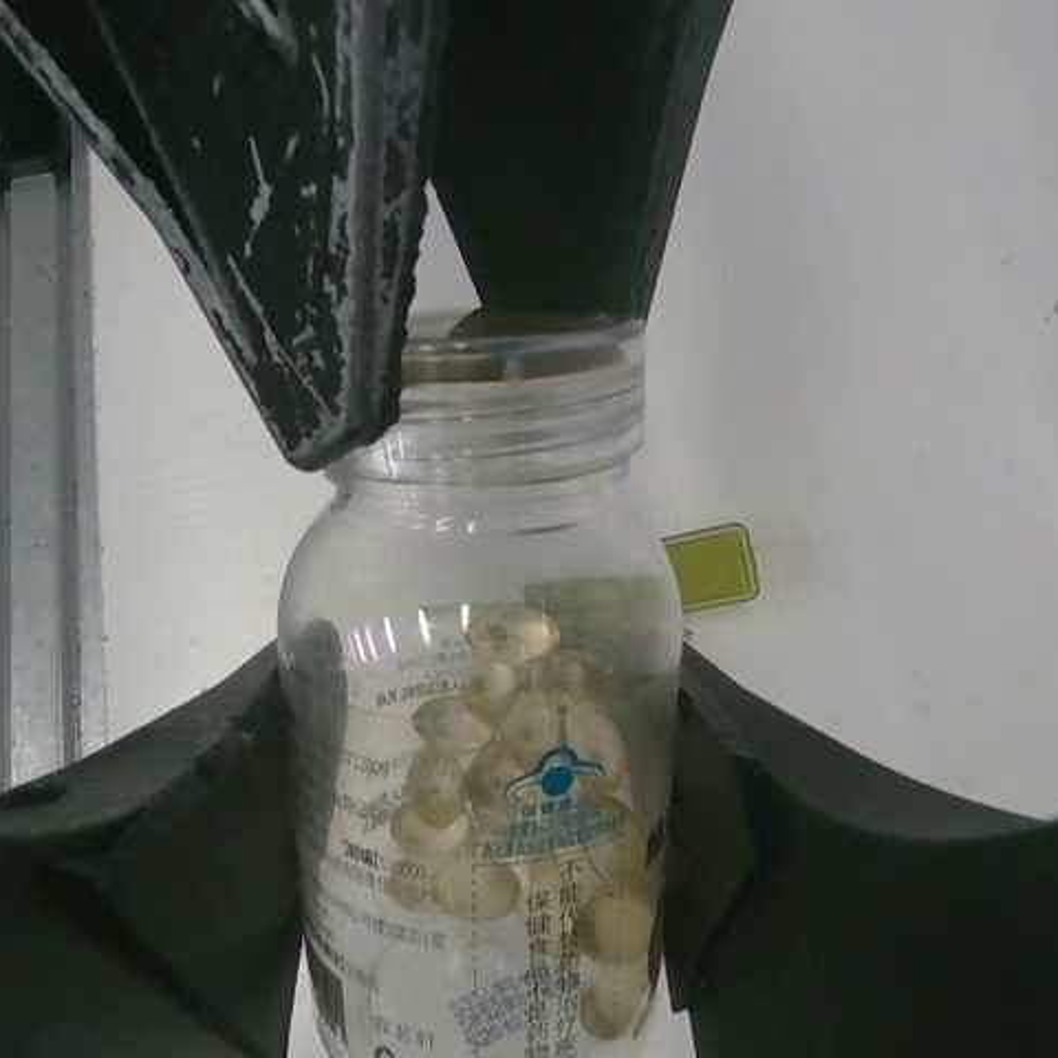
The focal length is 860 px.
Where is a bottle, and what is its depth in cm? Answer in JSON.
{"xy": [481, 627], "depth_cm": 9.2}
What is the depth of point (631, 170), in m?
0.096
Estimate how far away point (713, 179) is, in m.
0.379
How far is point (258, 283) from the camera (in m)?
0.080
